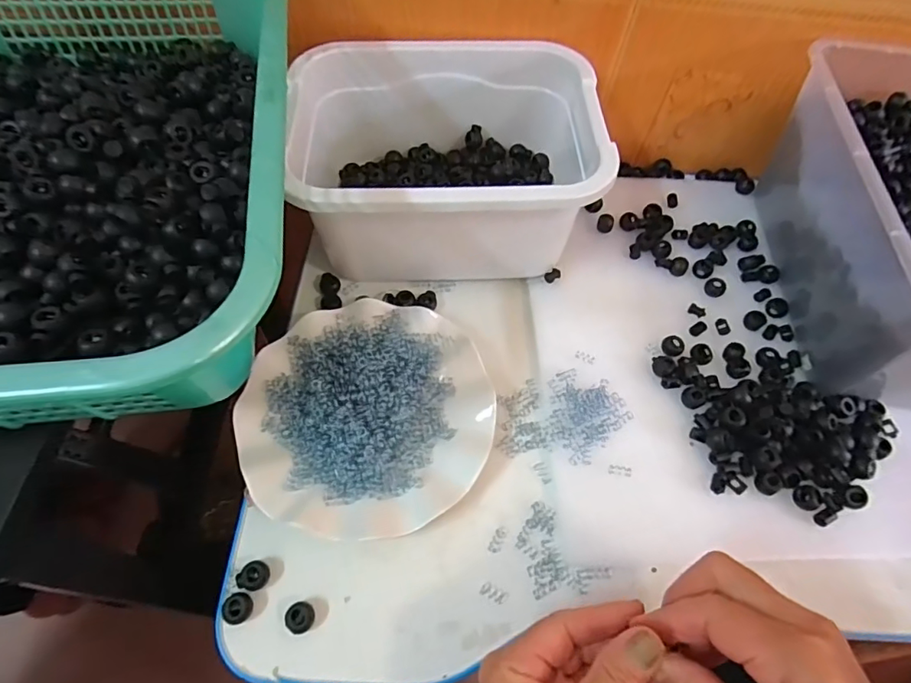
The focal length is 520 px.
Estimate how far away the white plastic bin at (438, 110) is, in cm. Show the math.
Endpoints: (286, 161), (618, 161)
Actual size ≈ 28.8 cm
Size in pixels = 618 - 286 = 332 px
Distance from the camera = focal length * actual size / size in pixels = 520 * 28.8 / 332 = 45.1 cm
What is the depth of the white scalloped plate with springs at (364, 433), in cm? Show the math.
Endpoints: (232, 418), (496, 418)
Actual size ≈ 19.6 cm
Size in pixels = 496 - 232 = 264 px
Distance from the camera = focal length * actual size / size in pixels = 520 * 19.6 / 264 = 38.6 cm
